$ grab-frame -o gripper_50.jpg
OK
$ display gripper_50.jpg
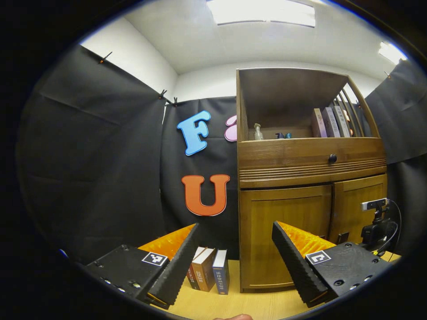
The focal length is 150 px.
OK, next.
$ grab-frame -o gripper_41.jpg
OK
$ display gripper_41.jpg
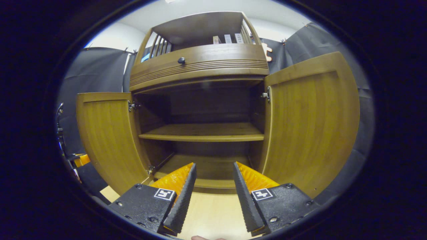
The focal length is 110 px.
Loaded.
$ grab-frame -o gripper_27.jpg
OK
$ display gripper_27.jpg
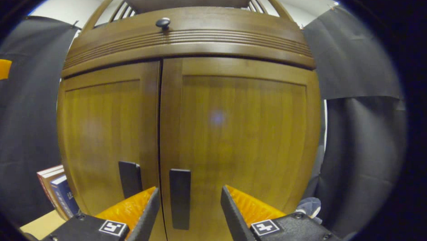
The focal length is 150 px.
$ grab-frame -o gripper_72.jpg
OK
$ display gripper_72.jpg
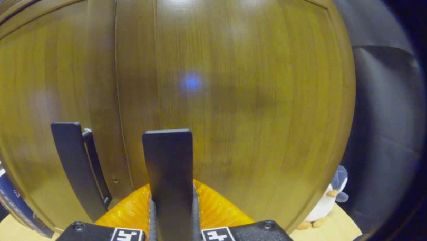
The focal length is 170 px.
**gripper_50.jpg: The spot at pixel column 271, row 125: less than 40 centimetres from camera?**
no

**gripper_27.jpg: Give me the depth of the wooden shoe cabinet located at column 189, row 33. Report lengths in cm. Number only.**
20.7

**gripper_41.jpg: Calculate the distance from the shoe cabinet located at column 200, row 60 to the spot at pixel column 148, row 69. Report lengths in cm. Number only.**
22.5

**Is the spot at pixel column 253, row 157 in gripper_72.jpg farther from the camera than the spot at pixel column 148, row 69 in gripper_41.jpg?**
no

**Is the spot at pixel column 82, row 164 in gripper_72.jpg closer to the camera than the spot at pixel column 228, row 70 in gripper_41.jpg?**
yes

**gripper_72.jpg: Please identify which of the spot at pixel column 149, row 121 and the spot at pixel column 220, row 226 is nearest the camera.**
spot at pixel column 220, row 226

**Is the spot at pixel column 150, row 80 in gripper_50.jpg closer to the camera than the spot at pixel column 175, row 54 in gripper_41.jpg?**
no

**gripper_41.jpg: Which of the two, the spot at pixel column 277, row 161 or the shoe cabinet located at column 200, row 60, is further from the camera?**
shoe cabinet located at column 200, row 60

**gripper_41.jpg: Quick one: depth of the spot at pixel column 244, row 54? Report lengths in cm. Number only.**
27.7

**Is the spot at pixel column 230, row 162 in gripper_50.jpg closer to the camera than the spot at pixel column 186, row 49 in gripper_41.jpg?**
no

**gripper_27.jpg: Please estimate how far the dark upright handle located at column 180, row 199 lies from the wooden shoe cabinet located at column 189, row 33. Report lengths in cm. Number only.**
31.6

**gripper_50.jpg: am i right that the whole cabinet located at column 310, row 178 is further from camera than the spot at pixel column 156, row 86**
no

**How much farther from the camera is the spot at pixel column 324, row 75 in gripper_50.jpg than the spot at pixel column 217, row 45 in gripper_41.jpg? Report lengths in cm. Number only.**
11.4

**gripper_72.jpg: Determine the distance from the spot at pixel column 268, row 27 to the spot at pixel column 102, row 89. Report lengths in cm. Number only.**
16.2

